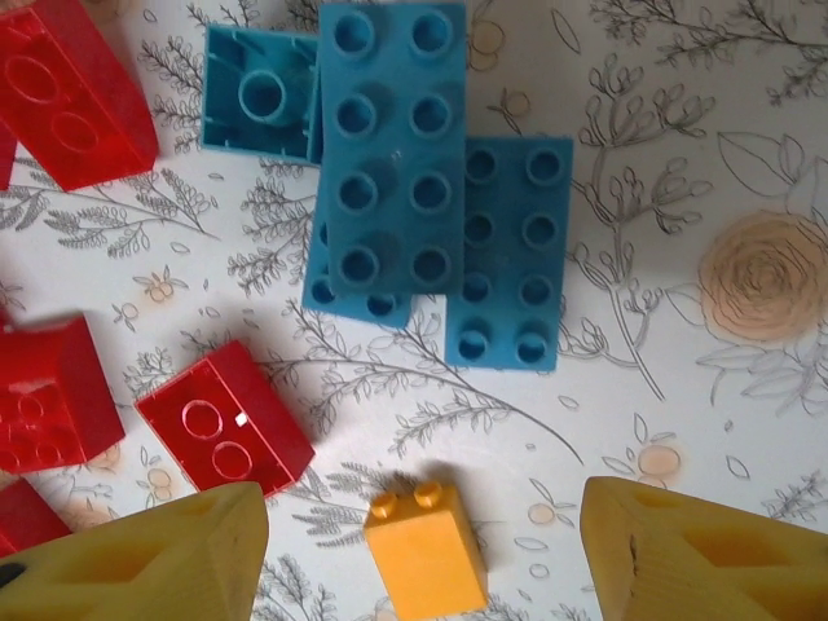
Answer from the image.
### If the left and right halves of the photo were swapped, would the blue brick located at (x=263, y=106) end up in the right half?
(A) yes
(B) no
A

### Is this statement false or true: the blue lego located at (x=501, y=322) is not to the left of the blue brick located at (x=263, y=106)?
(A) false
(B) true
B

